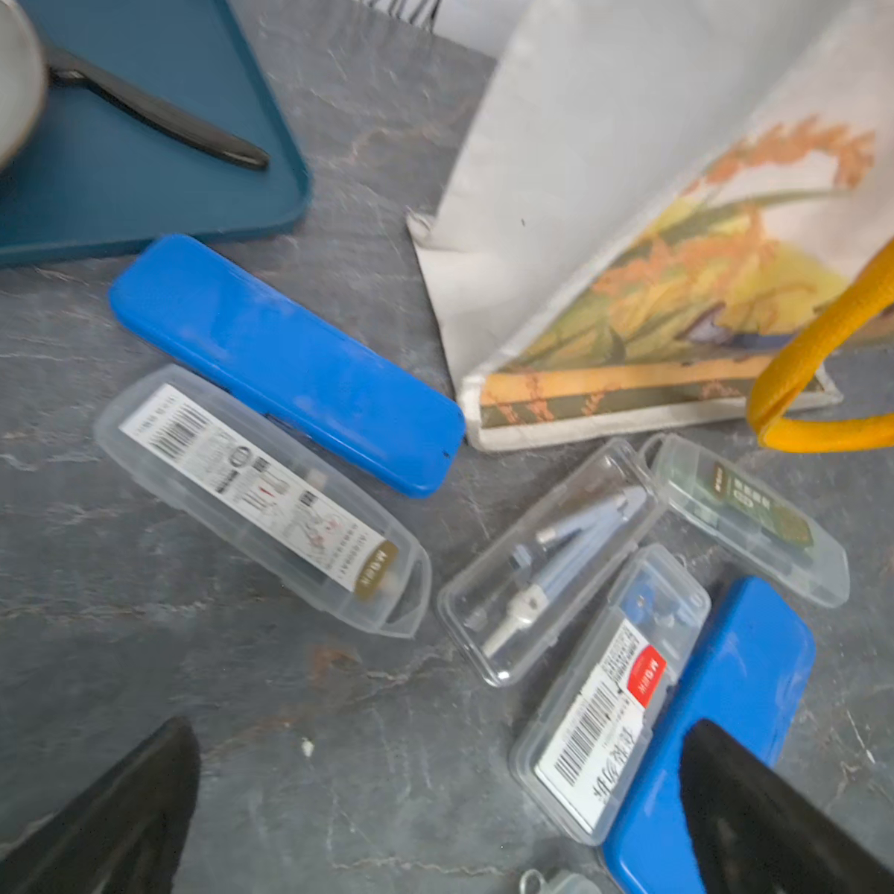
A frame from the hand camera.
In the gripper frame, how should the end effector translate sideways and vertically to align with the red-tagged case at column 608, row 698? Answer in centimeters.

right by 7.0 centimeters; down by 9.4 centimeters

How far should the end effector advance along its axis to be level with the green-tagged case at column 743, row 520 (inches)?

6.7 inches

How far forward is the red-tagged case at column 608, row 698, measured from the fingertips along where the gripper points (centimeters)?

8.2 centimeters

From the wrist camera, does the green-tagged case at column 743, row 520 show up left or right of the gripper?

right

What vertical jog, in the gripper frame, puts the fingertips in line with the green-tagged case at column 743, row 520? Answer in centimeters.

down by 7.0 centimeters

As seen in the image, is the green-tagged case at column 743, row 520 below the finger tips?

no

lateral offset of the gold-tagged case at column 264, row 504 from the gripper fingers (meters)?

left by 0.068 meters

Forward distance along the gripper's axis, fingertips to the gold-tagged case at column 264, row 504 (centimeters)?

10.1 centimeters

